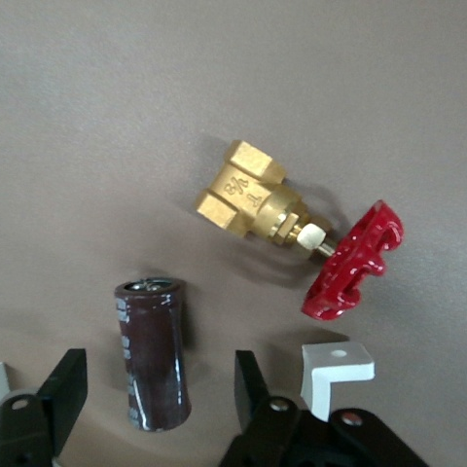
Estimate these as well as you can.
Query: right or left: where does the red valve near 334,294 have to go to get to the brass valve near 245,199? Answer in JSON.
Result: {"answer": "left"}
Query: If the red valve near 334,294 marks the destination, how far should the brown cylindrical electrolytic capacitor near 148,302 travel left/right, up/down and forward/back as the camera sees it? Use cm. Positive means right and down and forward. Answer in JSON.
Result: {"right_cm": 6.6, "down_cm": -0.6, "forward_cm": -2.2}
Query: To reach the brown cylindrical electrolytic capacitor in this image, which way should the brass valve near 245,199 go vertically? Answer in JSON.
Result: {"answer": "down"}
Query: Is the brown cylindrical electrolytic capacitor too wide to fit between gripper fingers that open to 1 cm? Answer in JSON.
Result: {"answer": true}
